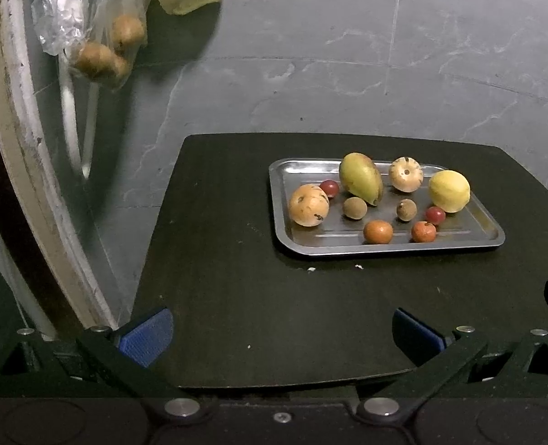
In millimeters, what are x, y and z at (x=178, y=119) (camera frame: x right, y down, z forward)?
(-166, -179, 555)

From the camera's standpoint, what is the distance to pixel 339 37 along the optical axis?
0.488 metres

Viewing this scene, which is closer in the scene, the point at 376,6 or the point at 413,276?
the point at 413,276

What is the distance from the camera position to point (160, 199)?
0.642 metres

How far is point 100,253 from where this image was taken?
69.0 cm

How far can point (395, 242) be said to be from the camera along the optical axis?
0.360m

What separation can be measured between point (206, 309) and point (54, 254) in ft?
1.407

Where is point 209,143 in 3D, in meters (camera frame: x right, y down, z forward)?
(-0.107, -0.131, 0.547)

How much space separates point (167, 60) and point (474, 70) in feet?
1.852

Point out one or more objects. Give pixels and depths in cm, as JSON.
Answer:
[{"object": "green-yellow mango", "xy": [361, 178], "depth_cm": 39.5}, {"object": "dark table", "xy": [261, 301], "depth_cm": 28.8}, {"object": "yellow lemon", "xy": [449, 190], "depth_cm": 38.5}, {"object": "steel tray", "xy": [483, 239], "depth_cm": 37.0}]

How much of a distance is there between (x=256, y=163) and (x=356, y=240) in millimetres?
204

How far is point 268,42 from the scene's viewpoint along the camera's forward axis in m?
0.489

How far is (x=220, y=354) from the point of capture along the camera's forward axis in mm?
243

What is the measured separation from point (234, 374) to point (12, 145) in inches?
18.23

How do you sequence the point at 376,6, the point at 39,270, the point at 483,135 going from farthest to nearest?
the point at 483,135 > the point at 39,270 > the point at 376,6

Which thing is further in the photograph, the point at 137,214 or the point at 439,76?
the point at 137,214

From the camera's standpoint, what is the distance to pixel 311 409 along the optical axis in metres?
0.059

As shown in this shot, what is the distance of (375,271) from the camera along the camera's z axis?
0.322m
